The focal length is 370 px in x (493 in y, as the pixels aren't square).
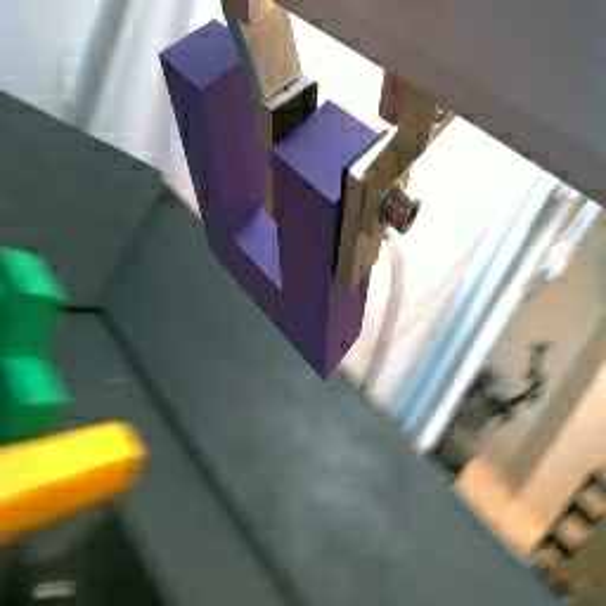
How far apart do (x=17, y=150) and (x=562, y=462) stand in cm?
242.1

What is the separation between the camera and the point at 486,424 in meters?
1.473

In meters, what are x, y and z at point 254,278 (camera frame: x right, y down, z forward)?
(-0.022, -0.011, 0.198)

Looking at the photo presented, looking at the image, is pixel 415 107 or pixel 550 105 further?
pixel 415 107

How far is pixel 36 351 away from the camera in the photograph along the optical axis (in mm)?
362

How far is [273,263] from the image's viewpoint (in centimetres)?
18.9

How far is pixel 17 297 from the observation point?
0.330 metres

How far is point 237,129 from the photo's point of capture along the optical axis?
167 millimetres

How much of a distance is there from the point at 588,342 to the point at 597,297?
0.618ft

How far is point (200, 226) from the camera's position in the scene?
642 mm

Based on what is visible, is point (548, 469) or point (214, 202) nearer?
point (214, 202)

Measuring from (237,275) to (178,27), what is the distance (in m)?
0.772

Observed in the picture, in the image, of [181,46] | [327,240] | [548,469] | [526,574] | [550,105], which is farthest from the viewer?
[548,469]

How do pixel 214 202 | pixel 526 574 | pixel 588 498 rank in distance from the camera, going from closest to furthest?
pixel 214 202, pixel 526 574, pixel 588 498

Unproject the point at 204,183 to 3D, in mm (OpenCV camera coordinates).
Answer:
(-46, -46, 186)

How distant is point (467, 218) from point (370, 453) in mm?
283

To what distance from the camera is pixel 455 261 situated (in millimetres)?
530

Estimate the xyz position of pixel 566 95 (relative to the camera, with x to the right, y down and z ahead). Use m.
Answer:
(0.045, -0.026, 0.061)

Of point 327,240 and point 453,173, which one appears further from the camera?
point 453,173

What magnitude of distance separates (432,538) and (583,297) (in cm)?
212.3

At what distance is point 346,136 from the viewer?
0.424 ft

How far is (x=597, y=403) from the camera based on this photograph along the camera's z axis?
1.896 m

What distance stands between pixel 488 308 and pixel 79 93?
929 millimetres
